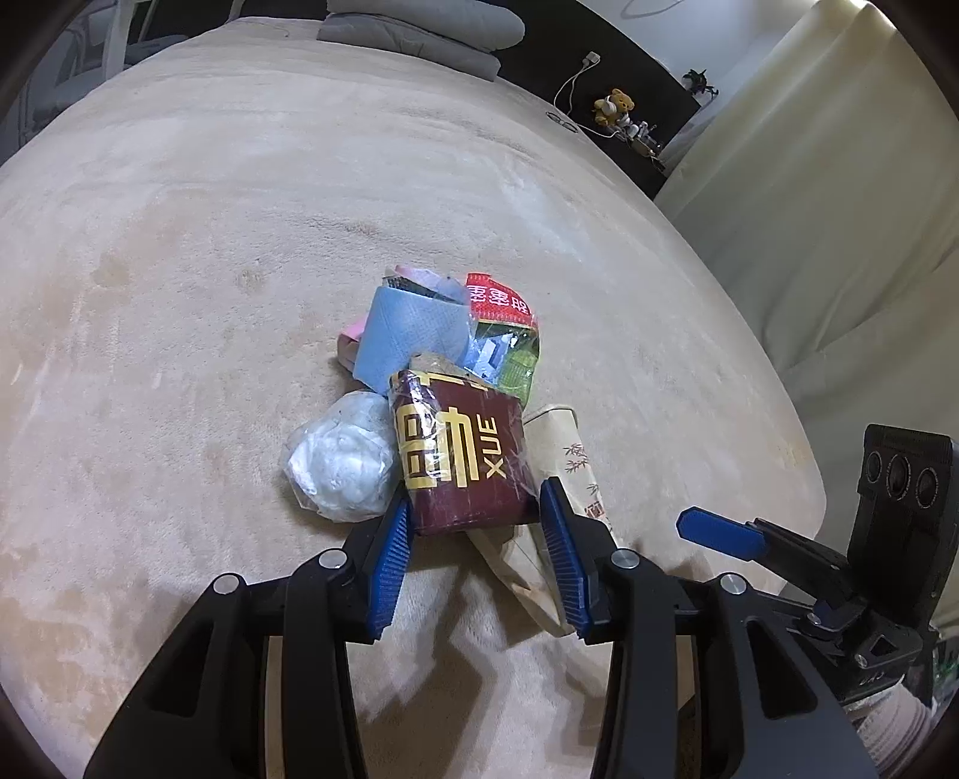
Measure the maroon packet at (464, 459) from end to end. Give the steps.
Actual size ≈ 4.8 cm
Edge pixels: (451, 376), (476, 528)
Size in pixels = √((476 − 451)² + (528 − 376)²) = 154 px
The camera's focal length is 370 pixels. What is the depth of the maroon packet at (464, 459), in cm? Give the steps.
Depth = focal length × actual size / size in pixels = 370 × 4.8 / 154 = 11.5 cm
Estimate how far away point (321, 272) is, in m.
0.182
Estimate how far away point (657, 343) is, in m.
0.351
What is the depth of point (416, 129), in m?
0.339
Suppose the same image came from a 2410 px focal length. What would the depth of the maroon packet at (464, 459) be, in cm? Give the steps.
Depth = focal length × actual size / size in pixels = 2410 × 4.8 / 154 = 75.1 cm
